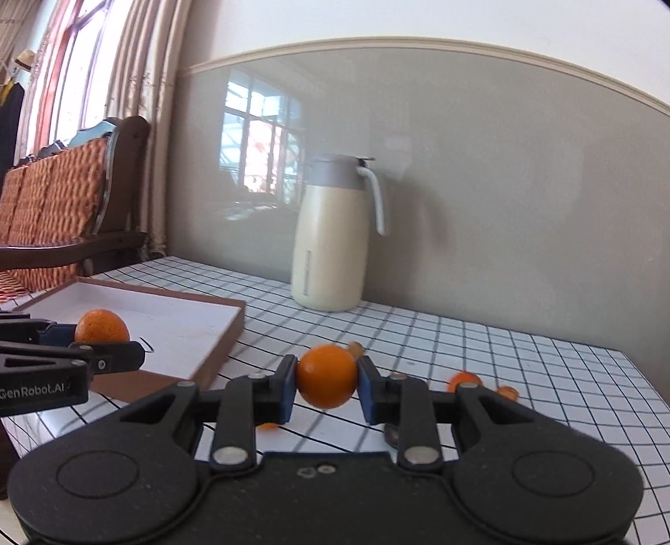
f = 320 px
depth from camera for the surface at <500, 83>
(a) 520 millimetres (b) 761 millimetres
a

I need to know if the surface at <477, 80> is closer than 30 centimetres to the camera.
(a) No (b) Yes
a

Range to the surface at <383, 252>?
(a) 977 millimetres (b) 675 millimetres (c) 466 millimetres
b

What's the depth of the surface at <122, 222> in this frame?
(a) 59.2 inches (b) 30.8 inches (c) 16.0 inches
b

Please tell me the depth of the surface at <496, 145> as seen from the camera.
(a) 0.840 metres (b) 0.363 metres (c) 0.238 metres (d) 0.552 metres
d

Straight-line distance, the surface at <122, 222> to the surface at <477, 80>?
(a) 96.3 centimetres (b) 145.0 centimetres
a

